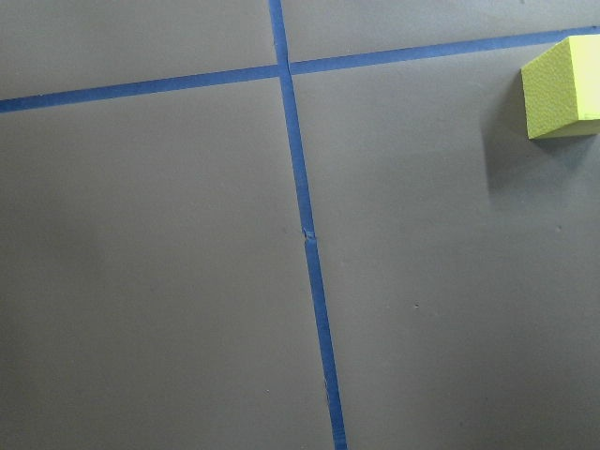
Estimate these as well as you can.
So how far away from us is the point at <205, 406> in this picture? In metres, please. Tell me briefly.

It's 0.340 m away.

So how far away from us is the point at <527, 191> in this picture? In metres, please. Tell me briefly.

It's 0.358 m away.

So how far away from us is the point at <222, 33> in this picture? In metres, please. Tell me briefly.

It's 0.345 m away.

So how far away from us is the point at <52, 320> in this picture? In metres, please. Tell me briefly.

It's 0.333 m away.

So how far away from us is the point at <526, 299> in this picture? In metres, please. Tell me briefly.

It's 0.357 m away.

